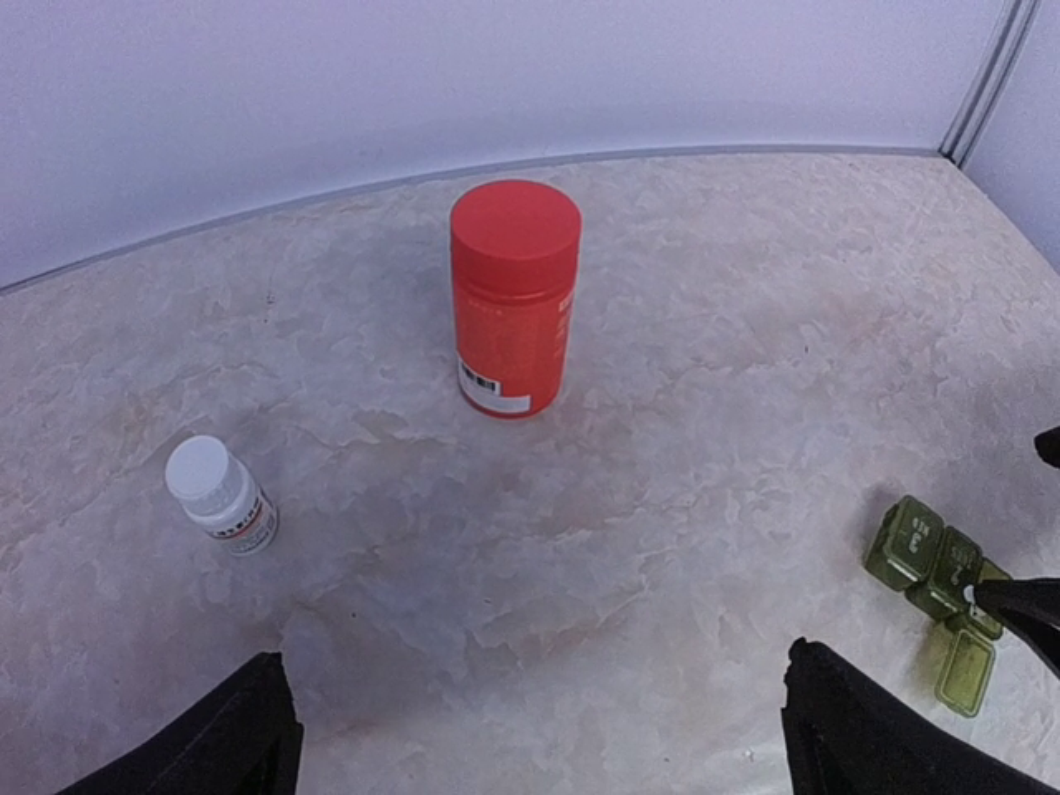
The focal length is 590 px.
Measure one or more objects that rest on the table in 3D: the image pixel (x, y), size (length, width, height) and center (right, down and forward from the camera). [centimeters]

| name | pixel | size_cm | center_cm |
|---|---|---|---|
| white pill bottle | [214, 489] | [3.3, 3.0, 5.8] | [-12.9, 4.7, 22.4] |
| red plastic jar | [515, 244] | [4.8, 4.7, 10.7] | [-0.9, -3.5, 25.9] |

